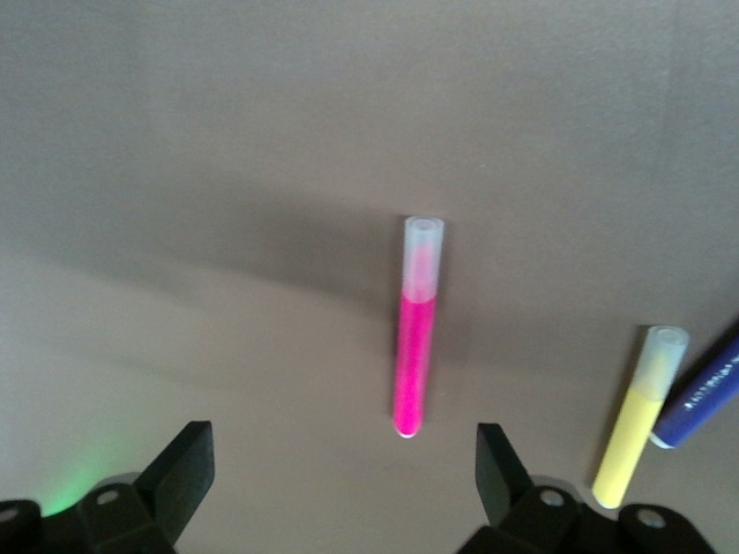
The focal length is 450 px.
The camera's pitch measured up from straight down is 34 deg.
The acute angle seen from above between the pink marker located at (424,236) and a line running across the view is 90 deg.
